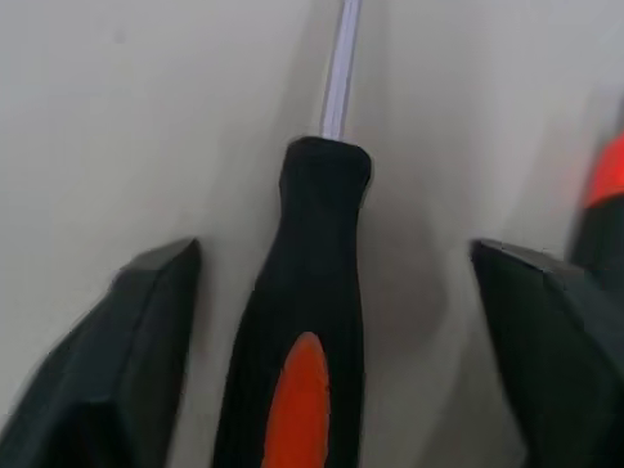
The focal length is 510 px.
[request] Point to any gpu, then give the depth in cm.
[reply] I can't find the gpu in this picture.
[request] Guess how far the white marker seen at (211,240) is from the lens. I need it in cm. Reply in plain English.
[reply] I'd need a view that shows the white marker, and this one doesn't.
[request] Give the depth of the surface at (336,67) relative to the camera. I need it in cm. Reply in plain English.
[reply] Depth: 11.5 centimeters.
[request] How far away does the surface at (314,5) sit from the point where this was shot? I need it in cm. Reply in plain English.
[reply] Looks like 12.0 centimeters.
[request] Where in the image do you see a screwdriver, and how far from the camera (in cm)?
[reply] (304,370), 8.1 centimeters
